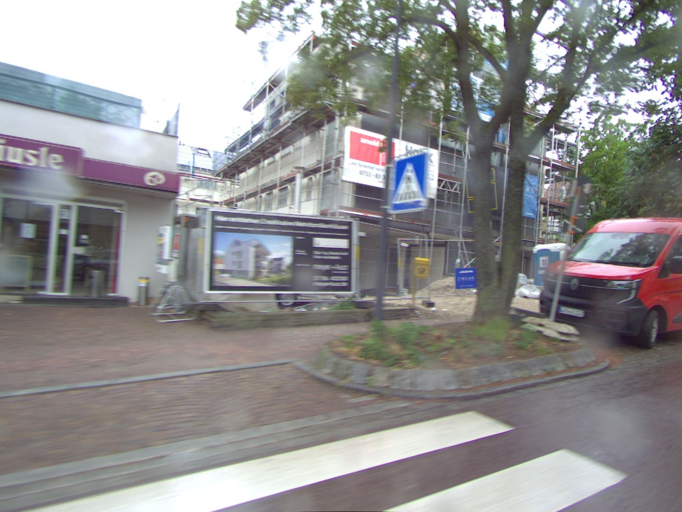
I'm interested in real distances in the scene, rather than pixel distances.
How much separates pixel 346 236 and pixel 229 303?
2.92 metres

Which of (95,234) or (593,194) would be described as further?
(593,194)

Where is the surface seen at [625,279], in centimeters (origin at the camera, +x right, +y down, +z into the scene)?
(513, 41, 746)

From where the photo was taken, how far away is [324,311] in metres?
8.79

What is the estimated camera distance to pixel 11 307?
27.5 ft

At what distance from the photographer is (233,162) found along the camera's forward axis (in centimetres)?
2895

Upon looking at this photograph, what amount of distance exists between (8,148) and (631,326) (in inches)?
497

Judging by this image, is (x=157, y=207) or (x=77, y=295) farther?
(x=157, y=207)

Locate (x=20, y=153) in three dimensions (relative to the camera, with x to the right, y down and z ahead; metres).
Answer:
(-6.61, -2.02, 8.82)

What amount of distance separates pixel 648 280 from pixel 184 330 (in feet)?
27.3

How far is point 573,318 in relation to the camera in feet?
25.9

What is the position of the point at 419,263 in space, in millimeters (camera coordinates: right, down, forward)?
(1942, 172, 10307)

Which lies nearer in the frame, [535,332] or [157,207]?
[535,332]

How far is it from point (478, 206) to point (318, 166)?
13.4 m

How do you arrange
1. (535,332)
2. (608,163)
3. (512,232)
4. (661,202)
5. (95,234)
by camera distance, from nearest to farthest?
1. (535,332)
2. (512,232)
3. (95,234)
4. (661,202)
5. (608,163)

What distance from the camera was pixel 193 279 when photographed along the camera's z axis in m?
9.61

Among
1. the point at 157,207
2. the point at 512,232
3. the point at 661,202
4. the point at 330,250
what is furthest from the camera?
the point at 661,202

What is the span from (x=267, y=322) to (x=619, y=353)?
20.3ft

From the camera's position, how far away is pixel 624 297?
7446 millimetres

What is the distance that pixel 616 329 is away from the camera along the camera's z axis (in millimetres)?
7382

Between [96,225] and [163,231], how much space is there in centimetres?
513

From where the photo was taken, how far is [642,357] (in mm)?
6566

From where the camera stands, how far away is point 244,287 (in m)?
8.68
